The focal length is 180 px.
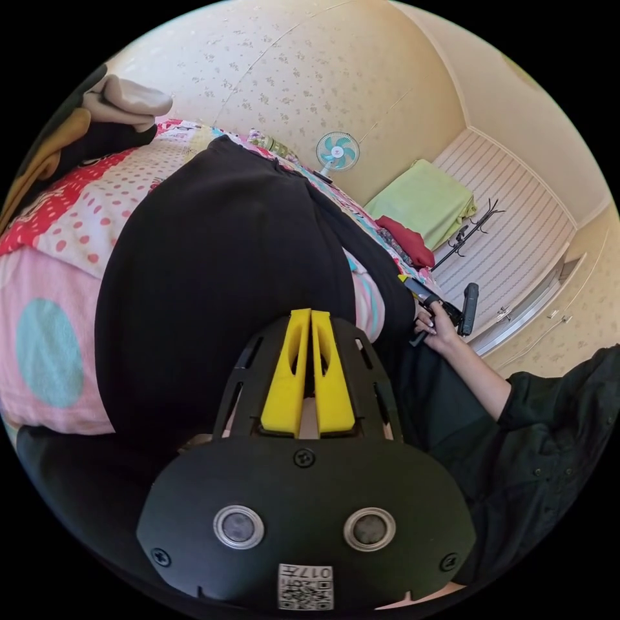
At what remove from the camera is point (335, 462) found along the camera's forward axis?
44 mm

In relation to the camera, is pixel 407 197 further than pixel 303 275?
Yes

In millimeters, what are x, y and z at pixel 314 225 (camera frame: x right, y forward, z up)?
(2, 252, 136)

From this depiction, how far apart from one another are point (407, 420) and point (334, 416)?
44.1 cm

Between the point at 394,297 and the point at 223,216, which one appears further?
the point at 394,297

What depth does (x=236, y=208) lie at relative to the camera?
0.163 metres

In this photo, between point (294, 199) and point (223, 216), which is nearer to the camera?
point (223, 216)

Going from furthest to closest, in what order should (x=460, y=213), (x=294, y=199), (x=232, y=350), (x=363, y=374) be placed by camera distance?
(x=460, y=213) → (x=294, y=199) → (x=232, y=350) → (x=363, y=374)

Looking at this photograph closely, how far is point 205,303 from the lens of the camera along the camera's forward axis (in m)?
0.105

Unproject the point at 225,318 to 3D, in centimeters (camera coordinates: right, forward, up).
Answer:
(-5.9, 11.3, -0.2)

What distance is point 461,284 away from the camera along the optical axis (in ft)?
6.475

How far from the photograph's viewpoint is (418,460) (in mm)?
42

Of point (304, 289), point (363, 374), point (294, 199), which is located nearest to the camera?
point (363, 374)

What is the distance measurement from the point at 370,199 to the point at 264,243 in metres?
2.649

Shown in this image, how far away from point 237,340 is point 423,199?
8.674ft

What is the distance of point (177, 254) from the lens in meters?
0.100

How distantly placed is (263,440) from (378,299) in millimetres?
268

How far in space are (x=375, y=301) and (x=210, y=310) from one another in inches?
8.97

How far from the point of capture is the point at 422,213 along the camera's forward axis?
1802 mm

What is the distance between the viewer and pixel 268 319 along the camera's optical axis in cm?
13.8

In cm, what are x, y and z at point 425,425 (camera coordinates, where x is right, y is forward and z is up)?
(25.6, 32.3, -25.1)

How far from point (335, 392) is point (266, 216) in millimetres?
201

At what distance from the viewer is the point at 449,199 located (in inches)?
62.45
